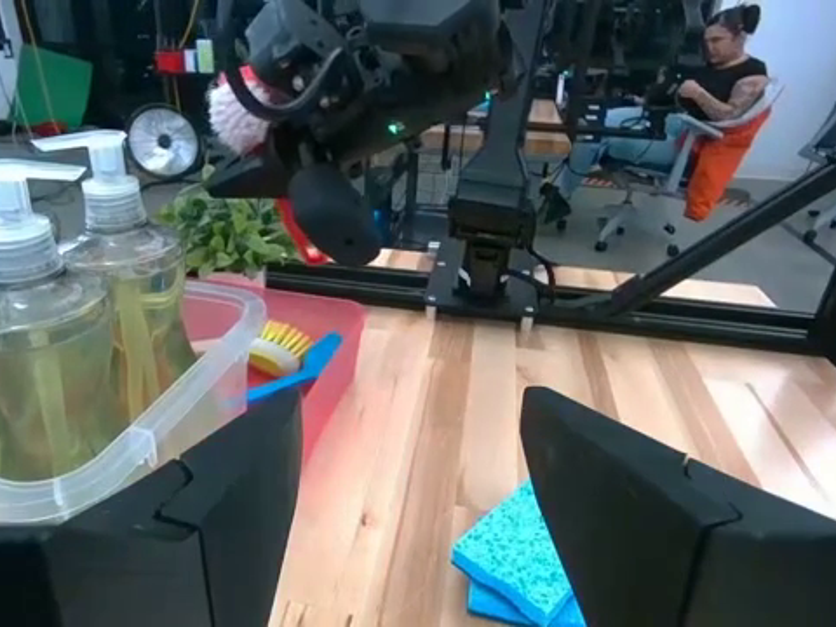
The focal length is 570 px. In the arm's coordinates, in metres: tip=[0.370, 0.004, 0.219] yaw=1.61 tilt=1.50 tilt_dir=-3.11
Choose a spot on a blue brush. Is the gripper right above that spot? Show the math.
Blue brush: pixel (295, 368)
Spot straight below the gripper: below the picture
Gap right in the picture ~ -0.075 m
Gap up in the picture ~ 0.357 m
Picture right, in the arm's axes = (cos(yaw), sin(yaw)) = (cos(1.61), sin(1.61)) = (-0.039, 0.999)
Picture up, in the arm's axes = (-sin(yaw), cos(yaw)) = (-0.999, -0.039)
Move = gap right * picture right + gap up * picture up = -0.075 * (-0.039, 0.999) + 0.357 * (-0.999, -0.039) = (-0.354, -0.089) m
Goal = tip + move = (0.370, 0.004) + (-0.354, -0.089) = (0.016, -0.085) m
Length of the move = sqrt((-0.354)**2 + (-0.089)**2) = 0.365 m
Lined up (within 0.02 m)? 0.365 >= 0.02, so no
